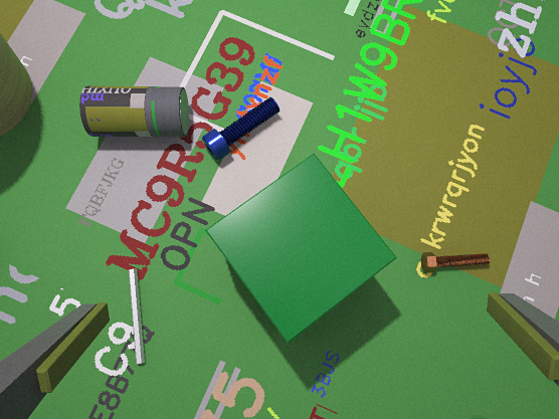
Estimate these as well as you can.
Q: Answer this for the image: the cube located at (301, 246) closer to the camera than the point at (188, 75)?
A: Yep.
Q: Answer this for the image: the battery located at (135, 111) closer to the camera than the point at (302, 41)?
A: Yep.
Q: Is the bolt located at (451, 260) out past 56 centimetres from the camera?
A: Nope.
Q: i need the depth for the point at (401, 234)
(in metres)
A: ~0.240 metres.
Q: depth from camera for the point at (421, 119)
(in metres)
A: ~0.255 metres.
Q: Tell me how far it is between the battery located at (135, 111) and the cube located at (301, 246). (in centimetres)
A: ~11.4 centimetres.
